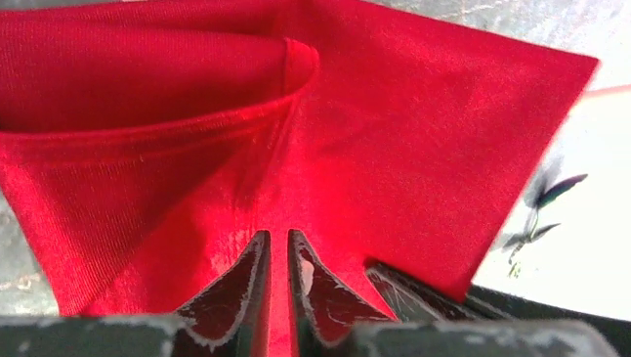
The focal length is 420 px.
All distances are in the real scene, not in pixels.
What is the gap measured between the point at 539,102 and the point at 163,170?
4.19 inches

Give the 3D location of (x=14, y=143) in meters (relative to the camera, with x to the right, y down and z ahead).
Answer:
(-0.065, -0.008, 0.085)

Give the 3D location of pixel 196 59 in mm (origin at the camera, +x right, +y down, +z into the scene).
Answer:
(-31, -31, 107)

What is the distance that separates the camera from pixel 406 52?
12.8 centimetres

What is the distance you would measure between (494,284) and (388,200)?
1.370ft

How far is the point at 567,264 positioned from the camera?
0.644 meters

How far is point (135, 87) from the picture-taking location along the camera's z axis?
0.101m

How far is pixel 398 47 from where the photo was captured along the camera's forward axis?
12.7 cm

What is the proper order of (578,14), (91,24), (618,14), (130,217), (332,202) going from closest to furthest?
(91,24) < (130,217) < (332,202) < (578,14) < (618,14)

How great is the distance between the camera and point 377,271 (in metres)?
0.185

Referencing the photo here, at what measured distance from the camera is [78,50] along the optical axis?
0.090m

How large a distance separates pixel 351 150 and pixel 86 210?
3.49 inches

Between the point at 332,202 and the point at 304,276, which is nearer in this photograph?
the point at 304,276

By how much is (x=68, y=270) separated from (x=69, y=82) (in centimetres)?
5.4

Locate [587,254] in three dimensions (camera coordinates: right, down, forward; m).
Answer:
(0.383, 0.108, 0.621)

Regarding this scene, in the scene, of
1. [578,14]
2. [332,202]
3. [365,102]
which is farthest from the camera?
[578,14]

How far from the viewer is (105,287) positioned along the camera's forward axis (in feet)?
0.397

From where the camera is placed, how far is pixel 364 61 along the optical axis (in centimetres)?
13.2

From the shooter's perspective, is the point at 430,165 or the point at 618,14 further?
the point at 618,14

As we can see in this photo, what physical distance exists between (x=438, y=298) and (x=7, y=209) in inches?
5.83

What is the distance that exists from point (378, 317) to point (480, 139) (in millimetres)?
78

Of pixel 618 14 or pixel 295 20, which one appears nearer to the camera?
pixel 295 20

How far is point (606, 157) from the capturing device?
0.575 meters
